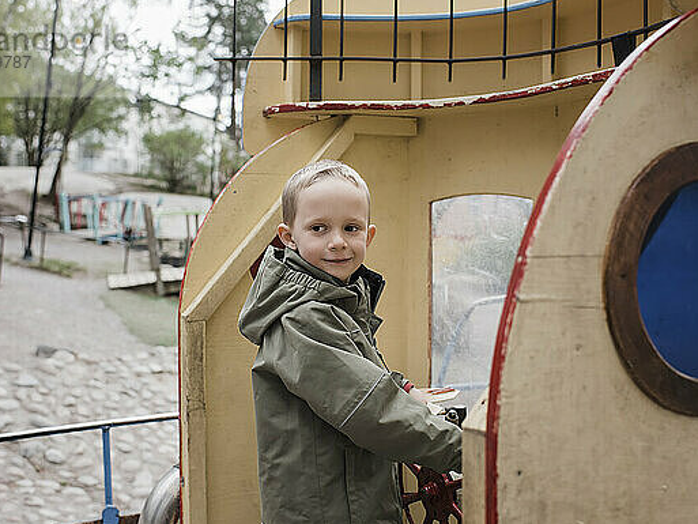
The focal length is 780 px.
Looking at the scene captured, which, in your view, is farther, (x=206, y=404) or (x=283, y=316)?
(x=206, y=404)

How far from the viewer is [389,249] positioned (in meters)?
3.70

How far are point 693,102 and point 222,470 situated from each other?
2330 mm

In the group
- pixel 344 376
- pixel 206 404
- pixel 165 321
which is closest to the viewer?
pixel 344 376

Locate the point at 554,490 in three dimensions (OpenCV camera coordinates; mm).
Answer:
(407, 452, 1542)

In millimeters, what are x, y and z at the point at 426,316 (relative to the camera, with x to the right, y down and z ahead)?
(372, 261, 3728)

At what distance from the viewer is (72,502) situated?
842 centimetres

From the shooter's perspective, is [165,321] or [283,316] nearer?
[283,316]

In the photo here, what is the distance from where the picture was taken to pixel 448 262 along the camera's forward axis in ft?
12.0

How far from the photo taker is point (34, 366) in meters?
11.8

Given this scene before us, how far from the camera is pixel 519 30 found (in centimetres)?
354

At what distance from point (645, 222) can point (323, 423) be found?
3.06 ft

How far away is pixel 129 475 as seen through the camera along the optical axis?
368 inches

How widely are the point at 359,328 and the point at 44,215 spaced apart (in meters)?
20.3

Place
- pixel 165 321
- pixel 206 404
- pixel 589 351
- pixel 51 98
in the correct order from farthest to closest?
pixel 51 98
pixel 165 321
pixel 206 404
pixel 589 351

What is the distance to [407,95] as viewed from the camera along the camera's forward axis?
3.74 metres

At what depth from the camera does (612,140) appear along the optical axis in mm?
1545

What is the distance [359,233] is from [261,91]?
1.77 m

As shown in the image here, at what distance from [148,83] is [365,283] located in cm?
1950

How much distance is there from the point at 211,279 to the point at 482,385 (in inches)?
53.6

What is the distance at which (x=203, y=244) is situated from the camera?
3196 mm

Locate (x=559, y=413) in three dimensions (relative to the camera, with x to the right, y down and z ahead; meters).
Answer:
(0.41, 0.30, 1.53)
